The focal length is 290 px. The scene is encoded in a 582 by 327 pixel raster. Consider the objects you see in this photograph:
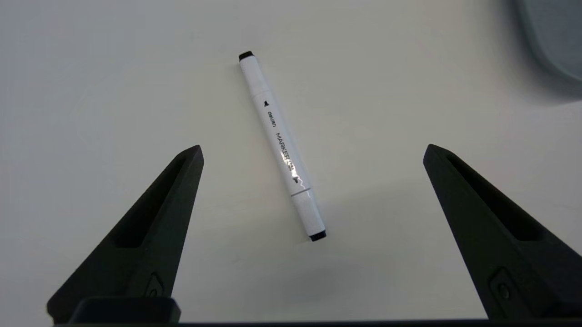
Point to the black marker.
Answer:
(282,145)

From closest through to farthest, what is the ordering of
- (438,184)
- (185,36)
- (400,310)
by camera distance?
(438,184) < (400,310) < (185,36)

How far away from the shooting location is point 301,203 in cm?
21.2

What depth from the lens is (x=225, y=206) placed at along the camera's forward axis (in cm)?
23.0

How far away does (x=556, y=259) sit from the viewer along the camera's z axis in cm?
6.7

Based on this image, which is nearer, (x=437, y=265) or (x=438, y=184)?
(x=438, y=184)

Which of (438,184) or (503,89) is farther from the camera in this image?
(503,89)

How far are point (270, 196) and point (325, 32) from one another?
0.142 meters

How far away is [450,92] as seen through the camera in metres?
0.231

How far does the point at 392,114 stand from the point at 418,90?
0.094 feet

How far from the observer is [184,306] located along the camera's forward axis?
0.734 feet

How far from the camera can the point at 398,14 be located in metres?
0.240

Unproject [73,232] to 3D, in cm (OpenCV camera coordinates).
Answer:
(-17.9, 5.2, 23.4)

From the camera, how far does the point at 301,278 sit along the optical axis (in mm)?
222

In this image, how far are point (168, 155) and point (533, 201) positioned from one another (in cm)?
28.5

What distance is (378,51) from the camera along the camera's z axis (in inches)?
9.32

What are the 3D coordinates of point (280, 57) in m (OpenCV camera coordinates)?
(-0.012, -0.090, 0.240)

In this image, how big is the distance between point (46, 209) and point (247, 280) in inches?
6.91
